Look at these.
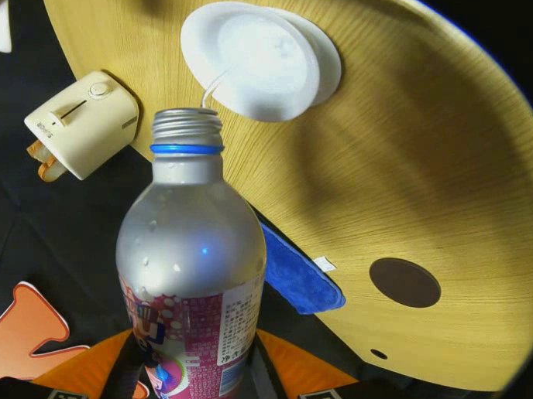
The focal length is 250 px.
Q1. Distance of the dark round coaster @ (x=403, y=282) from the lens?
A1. 30.6cm

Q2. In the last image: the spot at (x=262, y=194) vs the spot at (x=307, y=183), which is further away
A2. the spot at (x=262, y=194)

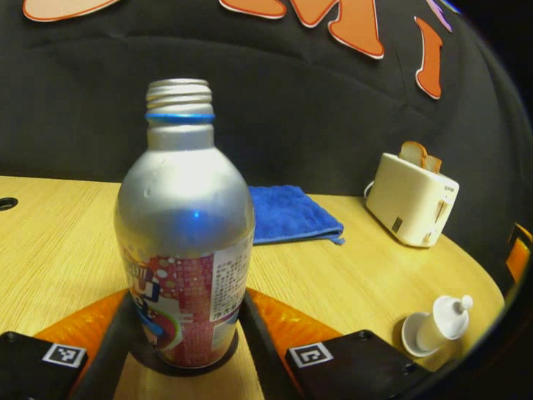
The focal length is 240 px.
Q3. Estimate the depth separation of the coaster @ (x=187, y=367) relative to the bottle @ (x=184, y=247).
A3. 4.4cm

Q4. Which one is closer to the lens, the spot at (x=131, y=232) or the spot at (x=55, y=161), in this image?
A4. the spot at (x=131, y=232)

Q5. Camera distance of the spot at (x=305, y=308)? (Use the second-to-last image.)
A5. 55.9cm

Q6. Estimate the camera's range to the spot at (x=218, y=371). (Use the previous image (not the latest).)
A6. 9.3cm

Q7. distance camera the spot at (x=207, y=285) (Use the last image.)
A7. 9.4cm

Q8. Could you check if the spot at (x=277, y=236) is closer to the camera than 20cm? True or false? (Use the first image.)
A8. false

